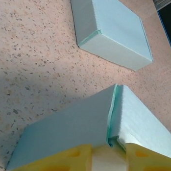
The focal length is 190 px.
how much further does the gripper need to advance to be level with the block at 111,26
Answer:
21.6 centimeters.
Please say if the box at 65,124 is on the left or right of the tool.
Answer:
Left.
Do the fingers need to come up or go down in the wrist cam's view to aim at the block at 111,26?
Answer:
Up.
From this vantage point, how far off is the box at 65,124?
Answer:
12.3 centimeters.
How far to the left or right of where the gripper is pointing is the block at 111,26?
Answer:
0.6 centimeters right.
